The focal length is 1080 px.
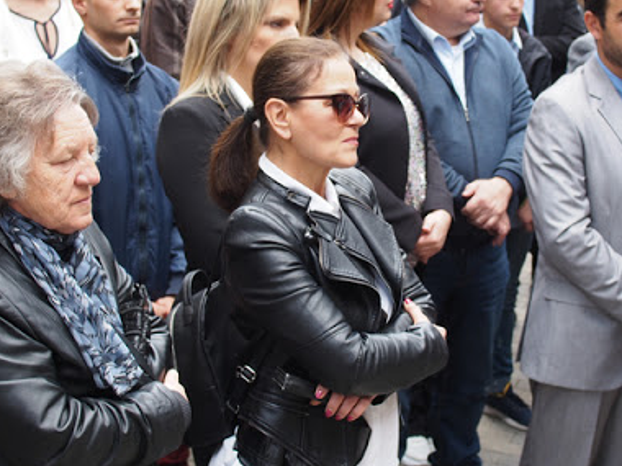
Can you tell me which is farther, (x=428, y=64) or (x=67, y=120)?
(x=428, y=64)

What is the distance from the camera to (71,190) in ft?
8.15

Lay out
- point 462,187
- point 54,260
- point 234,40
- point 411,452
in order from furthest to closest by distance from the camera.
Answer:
point 411,452, point 462,187, point 234,40, point 54,260

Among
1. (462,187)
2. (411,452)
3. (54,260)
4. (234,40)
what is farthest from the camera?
(411,452)

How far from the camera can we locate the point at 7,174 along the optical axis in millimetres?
2424

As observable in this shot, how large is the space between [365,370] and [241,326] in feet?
1.20

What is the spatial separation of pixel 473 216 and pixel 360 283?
5.41 feet

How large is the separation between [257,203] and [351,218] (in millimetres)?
282

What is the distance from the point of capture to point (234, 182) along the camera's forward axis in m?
2.89

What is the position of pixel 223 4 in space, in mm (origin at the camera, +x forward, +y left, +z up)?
(3418, 278, 729)

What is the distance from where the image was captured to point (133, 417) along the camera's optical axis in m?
2.46

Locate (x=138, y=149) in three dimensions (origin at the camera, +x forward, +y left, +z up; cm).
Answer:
(389, 62, 30)

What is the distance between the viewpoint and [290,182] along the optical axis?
2.72 metres

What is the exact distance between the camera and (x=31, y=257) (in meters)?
2.44

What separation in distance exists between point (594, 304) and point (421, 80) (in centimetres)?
118

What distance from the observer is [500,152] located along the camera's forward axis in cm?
444

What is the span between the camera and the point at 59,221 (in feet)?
8.16

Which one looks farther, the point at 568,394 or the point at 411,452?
the point at 411,452

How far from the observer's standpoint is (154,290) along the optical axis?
4002 mm

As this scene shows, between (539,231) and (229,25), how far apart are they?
1.28 m

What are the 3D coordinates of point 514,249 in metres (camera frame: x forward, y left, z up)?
(5.34, -1.01, -0.08)

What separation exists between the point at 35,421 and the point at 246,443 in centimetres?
62
